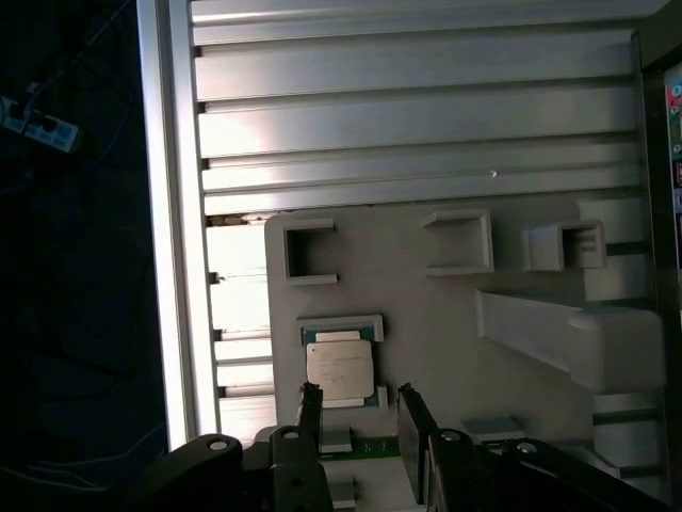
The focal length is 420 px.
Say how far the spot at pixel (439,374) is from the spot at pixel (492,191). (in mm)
133
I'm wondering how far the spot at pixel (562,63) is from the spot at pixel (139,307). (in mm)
1105
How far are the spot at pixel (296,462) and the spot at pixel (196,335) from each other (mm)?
217
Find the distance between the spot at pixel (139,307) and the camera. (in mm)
1119
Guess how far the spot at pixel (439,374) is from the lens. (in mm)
289
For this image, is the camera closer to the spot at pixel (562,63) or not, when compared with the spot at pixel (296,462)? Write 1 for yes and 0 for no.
0
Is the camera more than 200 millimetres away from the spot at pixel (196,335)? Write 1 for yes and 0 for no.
1
